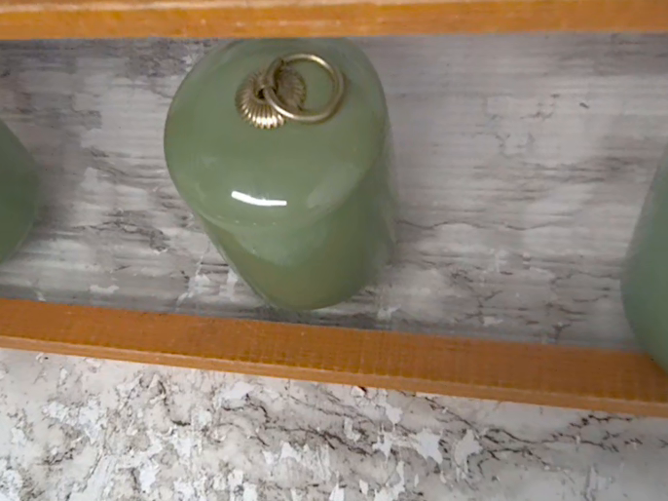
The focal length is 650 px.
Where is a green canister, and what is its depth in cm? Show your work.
Pixel: (276, 134)
Edge pixels: (175, 181), (390, 168)
Size in the image = √((390 - 175)² + (181 - 168)²) = 215 px
True size ≈ 6.9 cm
Depth = focal length × true size / size in the image = 650 × 6.9 / 215 = 20.9 cm
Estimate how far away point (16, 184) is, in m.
0.286
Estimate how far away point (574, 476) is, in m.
0.244
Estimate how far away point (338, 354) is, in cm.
25.0
